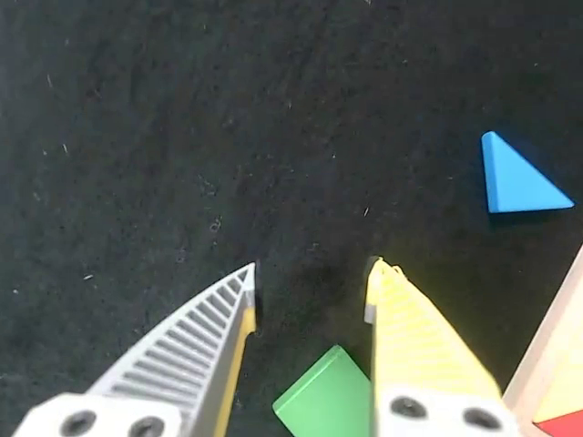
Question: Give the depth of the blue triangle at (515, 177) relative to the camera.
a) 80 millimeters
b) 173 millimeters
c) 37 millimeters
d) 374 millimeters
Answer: b

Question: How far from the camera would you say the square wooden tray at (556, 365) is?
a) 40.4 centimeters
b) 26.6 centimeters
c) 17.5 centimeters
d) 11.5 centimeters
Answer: c

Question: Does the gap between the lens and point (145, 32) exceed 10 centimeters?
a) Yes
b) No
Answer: a

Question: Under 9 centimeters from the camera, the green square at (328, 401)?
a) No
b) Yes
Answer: a

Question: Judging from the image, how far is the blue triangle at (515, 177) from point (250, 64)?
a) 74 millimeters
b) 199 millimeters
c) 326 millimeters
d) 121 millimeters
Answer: d

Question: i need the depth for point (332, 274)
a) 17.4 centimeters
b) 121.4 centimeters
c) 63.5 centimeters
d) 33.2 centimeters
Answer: a

